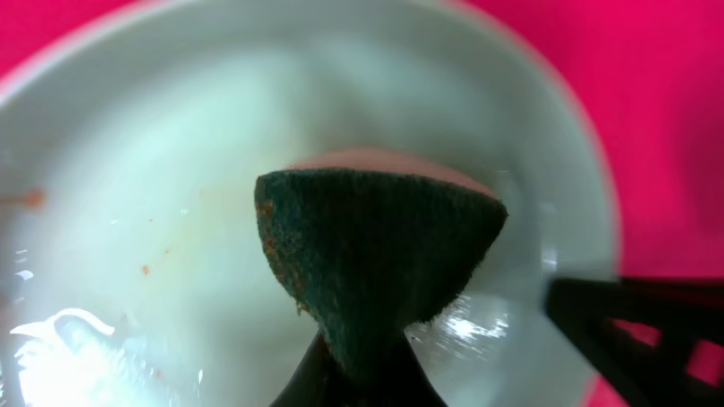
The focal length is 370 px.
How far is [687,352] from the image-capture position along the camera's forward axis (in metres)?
0.106

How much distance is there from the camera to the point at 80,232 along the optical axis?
0.082 metres

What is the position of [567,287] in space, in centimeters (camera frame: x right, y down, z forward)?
(7.3, 3.0, 13.0)

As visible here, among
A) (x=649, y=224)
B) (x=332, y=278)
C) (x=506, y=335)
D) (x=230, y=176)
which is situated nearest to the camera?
(x=332, y=278)

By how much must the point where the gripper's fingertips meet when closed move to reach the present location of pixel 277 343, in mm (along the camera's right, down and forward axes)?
(-23, 4, 6)

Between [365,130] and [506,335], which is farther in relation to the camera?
[506,335]

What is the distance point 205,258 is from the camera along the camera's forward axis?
0.299 feet

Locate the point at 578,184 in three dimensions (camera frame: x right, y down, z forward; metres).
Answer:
(0.067, -0.006, 0.113)

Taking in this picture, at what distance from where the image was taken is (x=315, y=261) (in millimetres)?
66

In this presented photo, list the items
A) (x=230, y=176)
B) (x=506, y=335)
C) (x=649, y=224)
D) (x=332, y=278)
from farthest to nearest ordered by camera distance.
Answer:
(x=649, y=224) > (x=506, y=335) > (x=230, y=176) > (x=332, y=278)

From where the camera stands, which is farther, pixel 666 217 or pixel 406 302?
pixel 666 217

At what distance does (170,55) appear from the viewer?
7.8 centimetres

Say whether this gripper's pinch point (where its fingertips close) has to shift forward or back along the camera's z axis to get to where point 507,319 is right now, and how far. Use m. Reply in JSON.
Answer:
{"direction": "forward", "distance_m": 0.024}

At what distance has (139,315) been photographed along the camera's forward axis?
0.292 ft

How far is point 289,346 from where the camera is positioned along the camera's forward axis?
10.2 centimetres

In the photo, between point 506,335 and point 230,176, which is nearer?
point 230,176

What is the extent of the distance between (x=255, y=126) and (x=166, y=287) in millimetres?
45

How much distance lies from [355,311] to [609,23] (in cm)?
14.0

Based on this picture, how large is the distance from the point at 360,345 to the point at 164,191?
5.7 centimetres

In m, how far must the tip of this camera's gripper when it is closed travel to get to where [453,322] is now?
0.040

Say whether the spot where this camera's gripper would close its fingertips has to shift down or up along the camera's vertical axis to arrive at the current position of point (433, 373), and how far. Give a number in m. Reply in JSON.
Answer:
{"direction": "down", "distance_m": 0.022}

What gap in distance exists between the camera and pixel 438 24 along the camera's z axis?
0.302ft

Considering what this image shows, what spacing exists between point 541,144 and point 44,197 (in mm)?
125

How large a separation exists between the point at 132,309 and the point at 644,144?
7.46 inches

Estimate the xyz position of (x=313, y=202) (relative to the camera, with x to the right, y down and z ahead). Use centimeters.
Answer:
(-0.9, 0.0, 6.6)

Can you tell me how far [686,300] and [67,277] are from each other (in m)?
0.161

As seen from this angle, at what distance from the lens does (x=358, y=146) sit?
0.318ft
